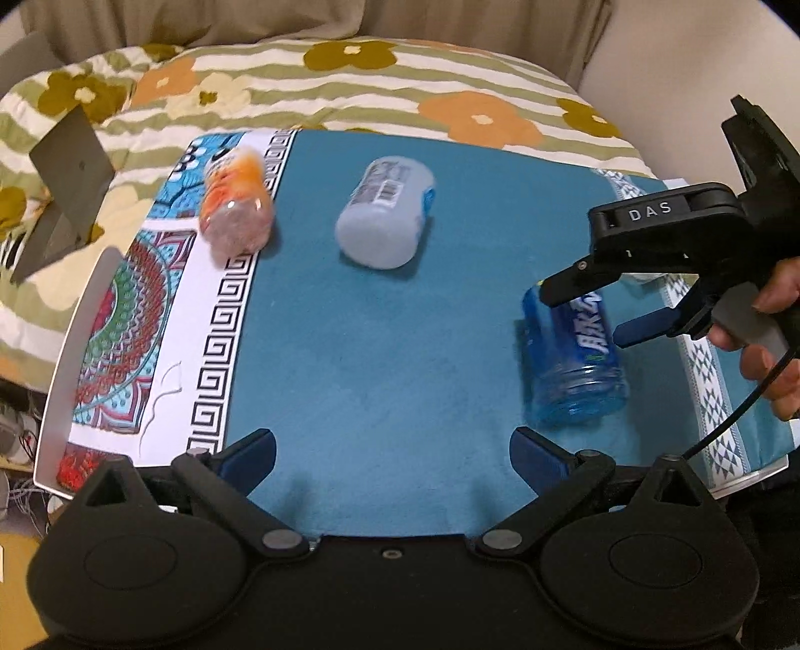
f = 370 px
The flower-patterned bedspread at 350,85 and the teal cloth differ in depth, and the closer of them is the teal cloth.
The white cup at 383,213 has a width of 5.6 centimetres.
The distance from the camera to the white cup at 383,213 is 23.7 centimetres.
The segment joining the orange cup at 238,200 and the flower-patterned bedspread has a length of 74.8 centimetres.
